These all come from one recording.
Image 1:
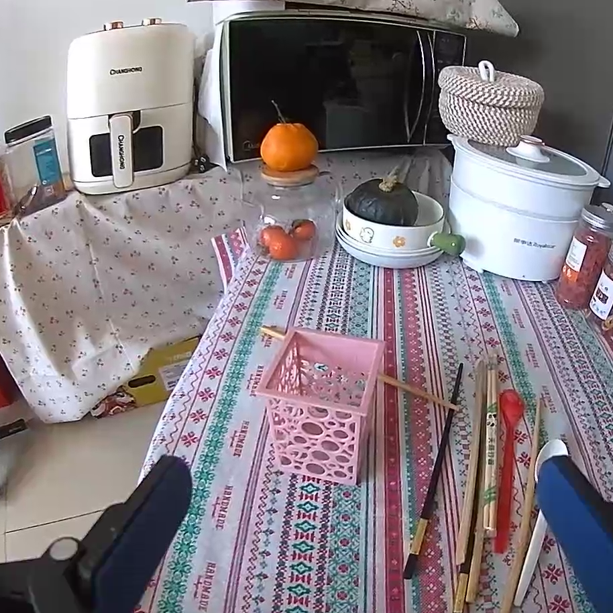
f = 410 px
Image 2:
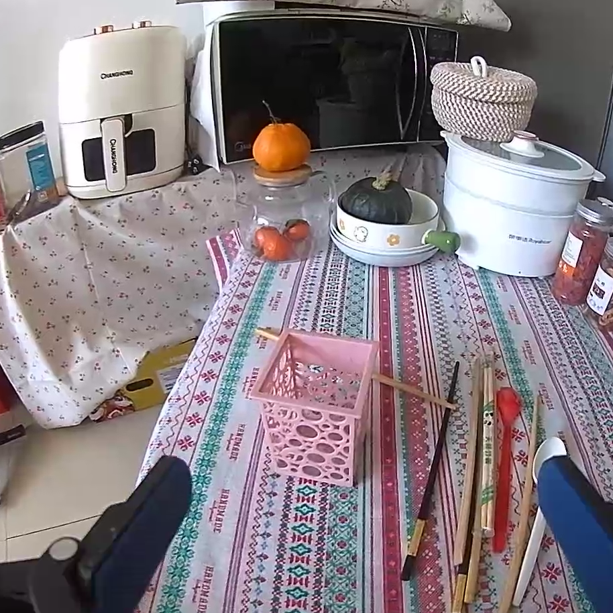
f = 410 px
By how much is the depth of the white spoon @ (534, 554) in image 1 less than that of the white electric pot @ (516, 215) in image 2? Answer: 9.5 in.
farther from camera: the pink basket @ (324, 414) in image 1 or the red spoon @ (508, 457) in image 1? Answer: The red spoon.
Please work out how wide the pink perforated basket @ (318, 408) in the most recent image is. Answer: 3.2 in.
